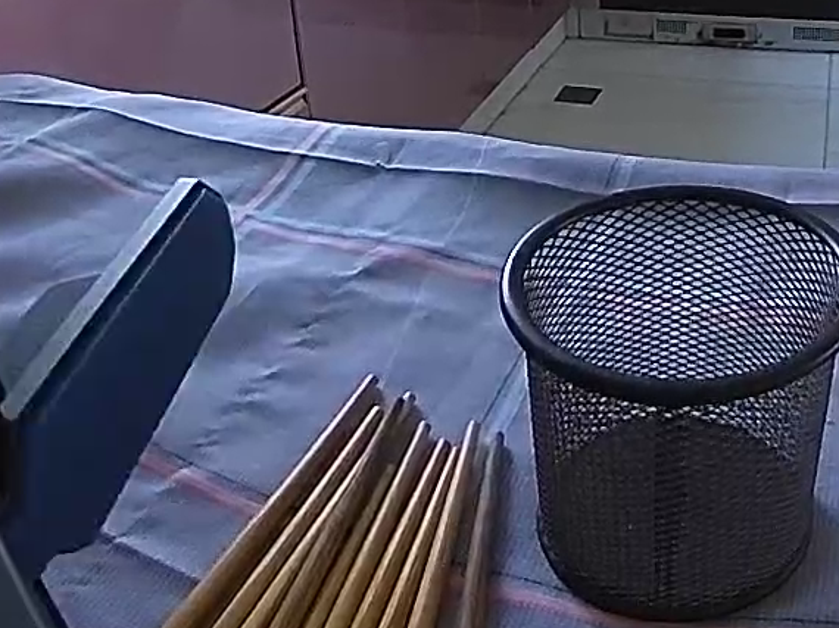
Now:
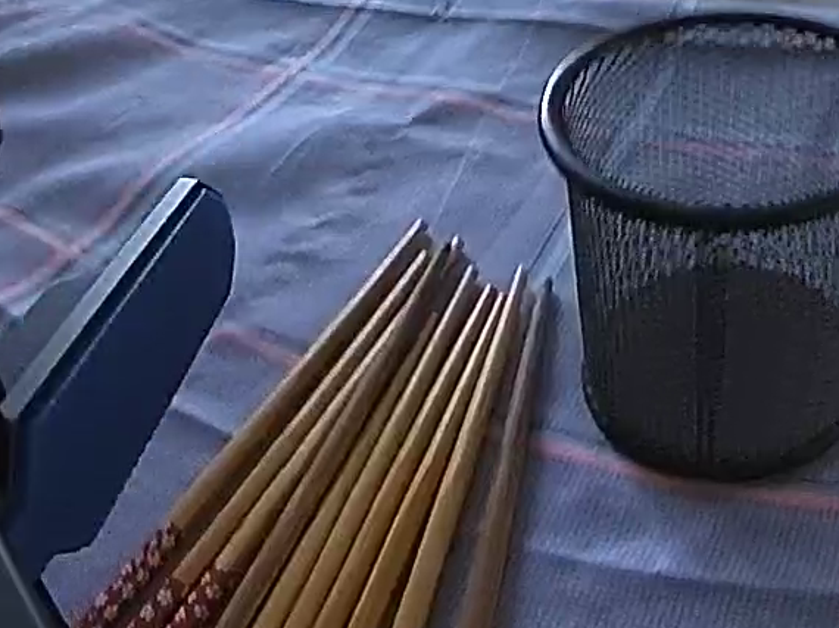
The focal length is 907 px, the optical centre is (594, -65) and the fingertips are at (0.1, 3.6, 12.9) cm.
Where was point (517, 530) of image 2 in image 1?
out of view
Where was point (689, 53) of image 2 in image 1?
[639, 228]
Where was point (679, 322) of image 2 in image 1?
[637, 482]
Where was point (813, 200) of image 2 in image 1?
[763, 373]
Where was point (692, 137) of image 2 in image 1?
[645, 309]
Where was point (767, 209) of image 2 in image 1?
[721, 382]
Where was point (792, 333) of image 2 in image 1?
[743, 485]
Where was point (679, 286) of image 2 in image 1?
[638, 450]
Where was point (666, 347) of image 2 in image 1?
[624, 504]
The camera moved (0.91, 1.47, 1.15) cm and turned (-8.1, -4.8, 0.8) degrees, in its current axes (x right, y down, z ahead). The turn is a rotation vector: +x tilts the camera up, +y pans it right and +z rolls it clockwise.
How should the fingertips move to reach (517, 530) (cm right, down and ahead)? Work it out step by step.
Same point in image 1: out of view, so can't triangulate
Estimated depth ≈ 19.0 cm
Right of the camera ≈ -1.9 cm
Down from the camera ≈ 14.9 cm
From the fingertips = (right, down, depth) − fingertips = (-1.9, 14.9, 19.0) − (0.1, 3.6, 12.9) = (-2.0, 11.3, 6.1) cm
Is that point where the fingertips would close? no
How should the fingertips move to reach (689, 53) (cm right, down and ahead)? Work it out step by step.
Same point in image 1: (639, 228)
Lens distortion: too large to triangulate
Estimated depth ≈ 23.8 cm
Right of the camera = (x − centre x) × depth ÷ focal length = (689 − 594) × 23.8 ÷ 907 = 2.5 cm
Down from the camera = (y − centre y) × depth ÷ focal length = (53 − (-65)) × 23.8 ÷ 907 = 3.1 cm
From the fingertips = (right, down, depth) − fingertips = (2.5, 3.1, 23.8) − (0.1, 3.6, 12.9) = (2.4, -0.5, 10.9) cm
Is that point where the fingertips would close? no
